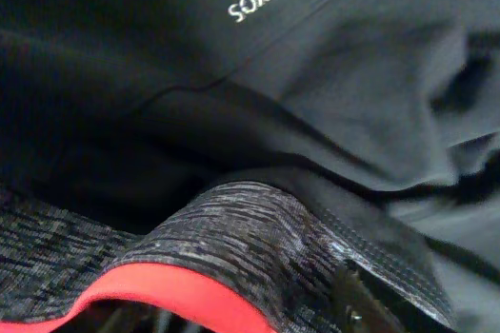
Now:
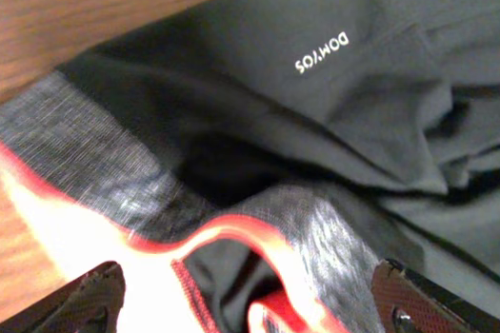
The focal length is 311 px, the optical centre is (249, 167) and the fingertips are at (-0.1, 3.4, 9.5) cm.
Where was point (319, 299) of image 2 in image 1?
out of view
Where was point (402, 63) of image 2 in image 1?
out of view
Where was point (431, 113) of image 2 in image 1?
[438, 75]
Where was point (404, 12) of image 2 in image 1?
out of view
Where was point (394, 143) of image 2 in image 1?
[384, 123]
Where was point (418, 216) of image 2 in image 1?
[420, 221]
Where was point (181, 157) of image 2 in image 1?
[43, 167]
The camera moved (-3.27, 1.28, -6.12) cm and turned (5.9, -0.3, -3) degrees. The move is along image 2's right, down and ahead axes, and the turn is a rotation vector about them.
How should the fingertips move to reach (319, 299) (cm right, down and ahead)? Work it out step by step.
Match in image 1: out of view, so can't triangulate
Depth ~ 13.8 cm
Right of the camera = (x - centre x) * depth / focal length = (319 - 249) * 13.8 / 311 = 3.1 cm
Down from the camera = (y - centre y) * depth / focal length = (299 - 167) * 13.8 / 311 = 5.9 cm
Offset = (right, down, depth) - fingertips = (3.1, 5.9, 13.8) - (-0.1, 3.4, 9.5) = (3.2, 2.5, 4.3) cm
Between the fingers? no
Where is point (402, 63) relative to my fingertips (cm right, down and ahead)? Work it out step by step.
Match in image 1: out of view, so can't triangulate
Depth ~ 20.3 cm
Right of the camera ~ 10.1 cm
Down from the camera ~ -6.9 cm
Offset = (right, down, depth) - fingertips = (10.1, -6.9, 20.3) - (-0.1, 3.4, 9.5) = (10.2, -10.3, 10.8) cm
Between the fingers? no
